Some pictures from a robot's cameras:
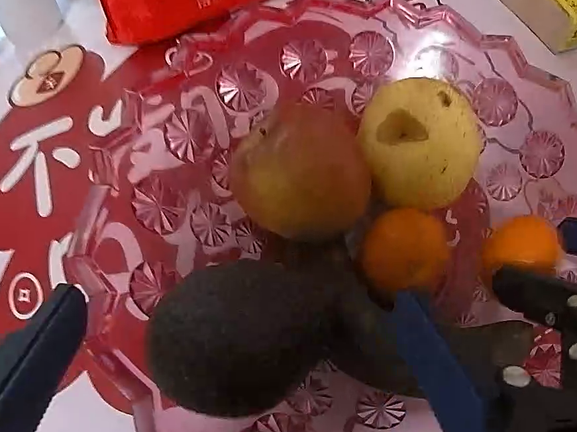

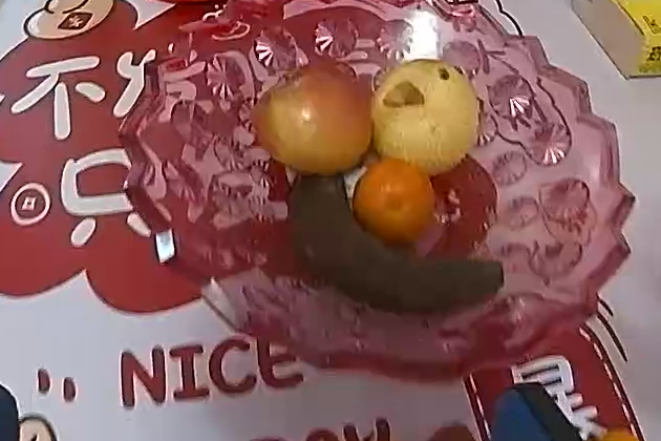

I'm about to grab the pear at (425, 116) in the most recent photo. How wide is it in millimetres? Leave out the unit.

67

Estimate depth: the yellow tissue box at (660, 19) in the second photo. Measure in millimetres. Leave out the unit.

434

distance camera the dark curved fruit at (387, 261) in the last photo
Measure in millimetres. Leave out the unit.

309

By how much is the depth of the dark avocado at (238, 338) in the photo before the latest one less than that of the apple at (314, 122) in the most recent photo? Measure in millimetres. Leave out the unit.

225

